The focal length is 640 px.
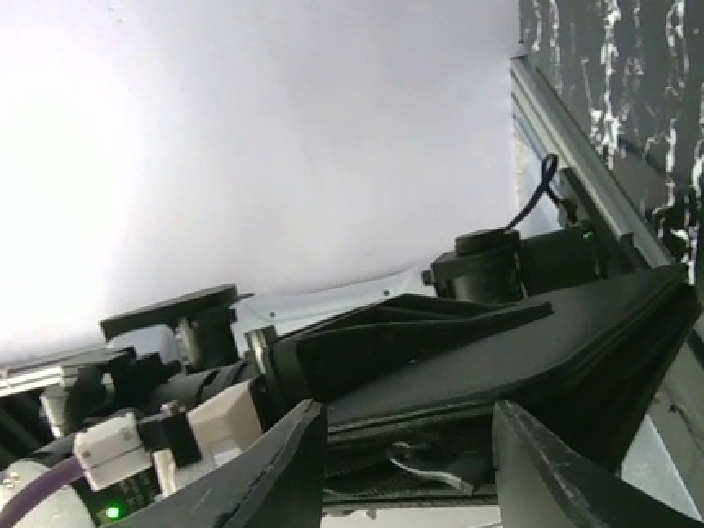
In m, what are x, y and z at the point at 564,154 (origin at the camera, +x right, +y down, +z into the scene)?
(0.207, -0.106, 0.615)

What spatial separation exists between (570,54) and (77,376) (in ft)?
1.469

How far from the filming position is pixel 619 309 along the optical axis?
8.53 inches

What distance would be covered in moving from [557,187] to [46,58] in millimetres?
553

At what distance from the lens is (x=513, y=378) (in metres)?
0.162

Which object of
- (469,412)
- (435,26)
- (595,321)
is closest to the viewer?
(469,412)

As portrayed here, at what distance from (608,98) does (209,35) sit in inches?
17.27

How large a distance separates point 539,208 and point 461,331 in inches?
18.08

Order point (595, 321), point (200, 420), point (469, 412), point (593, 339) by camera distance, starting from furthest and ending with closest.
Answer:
point (200, 420), point (595, 321), point (593, 339), point (469, 412)

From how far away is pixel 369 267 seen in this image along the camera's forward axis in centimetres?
93.7

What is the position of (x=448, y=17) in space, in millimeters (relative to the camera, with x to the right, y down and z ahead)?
(108, -270, 720)

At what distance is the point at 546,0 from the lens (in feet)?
1.873

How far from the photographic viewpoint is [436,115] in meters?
0.798

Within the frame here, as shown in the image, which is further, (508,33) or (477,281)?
(508,33)

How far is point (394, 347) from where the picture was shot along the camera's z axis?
10.34 inches

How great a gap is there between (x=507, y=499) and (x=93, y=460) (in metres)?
0.145

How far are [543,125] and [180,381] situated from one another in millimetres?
497

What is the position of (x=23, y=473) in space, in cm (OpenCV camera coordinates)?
(-12.7, 8.2, 25.3)

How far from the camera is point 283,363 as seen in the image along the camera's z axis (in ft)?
0.796

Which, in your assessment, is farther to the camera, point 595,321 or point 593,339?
point 595,321

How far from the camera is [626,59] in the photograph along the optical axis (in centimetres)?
42.3

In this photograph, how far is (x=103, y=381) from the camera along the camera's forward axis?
0.339 metres

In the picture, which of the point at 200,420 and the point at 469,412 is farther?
the point at 200,420
